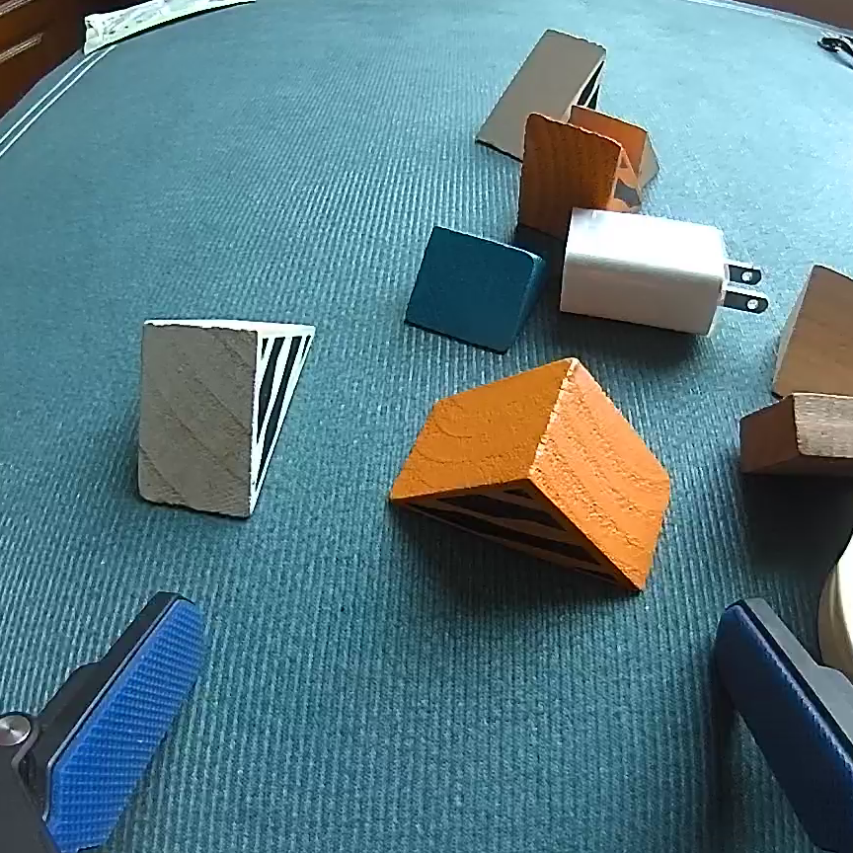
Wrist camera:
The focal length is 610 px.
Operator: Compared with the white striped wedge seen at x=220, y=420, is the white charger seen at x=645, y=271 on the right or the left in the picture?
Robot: Right
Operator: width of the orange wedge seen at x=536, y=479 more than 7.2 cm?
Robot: No
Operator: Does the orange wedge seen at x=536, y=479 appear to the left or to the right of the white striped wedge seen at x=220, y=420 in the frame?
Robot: Right
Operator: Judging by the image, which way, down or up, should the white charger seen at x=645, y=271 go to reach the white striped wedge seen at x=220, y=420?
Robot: Down
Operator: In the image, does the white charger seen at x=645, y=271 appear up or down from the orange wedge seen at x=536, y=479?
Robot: Up
